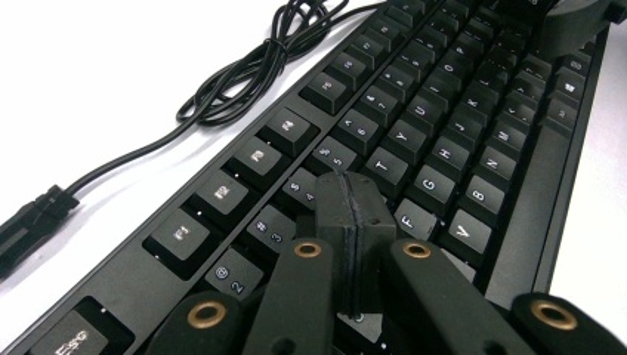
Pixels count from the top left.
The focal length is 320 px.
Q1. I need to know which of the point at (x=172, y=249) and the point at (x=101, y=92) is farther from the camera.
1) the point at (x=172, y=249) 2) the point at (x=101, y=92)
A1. 2

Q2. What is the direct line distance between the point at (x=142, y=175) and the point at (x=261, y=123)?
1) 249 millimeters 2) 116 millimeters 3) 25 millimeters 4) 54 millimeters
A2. 4

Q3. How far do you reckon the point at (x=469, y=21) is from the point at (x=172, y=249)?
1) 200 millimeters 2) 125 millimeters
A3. 1

